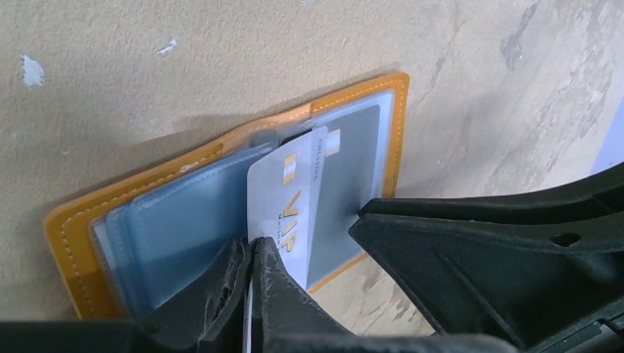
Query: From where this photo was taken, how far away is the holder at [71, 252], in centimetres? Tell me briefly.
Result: Close to 11.7 cm.
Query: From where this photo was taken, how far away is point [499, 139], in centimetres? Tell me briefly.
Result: Close to 32.0 cm.
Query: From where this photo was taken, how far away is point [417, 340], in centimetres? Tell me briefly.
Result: Close to 3.4 cm.
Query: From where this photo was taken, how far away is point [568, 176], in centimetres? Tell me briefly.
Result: Close to 50.4 cm.
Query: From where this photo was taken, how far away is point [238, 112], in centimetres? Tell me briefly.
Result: Close to 14.7 cm.
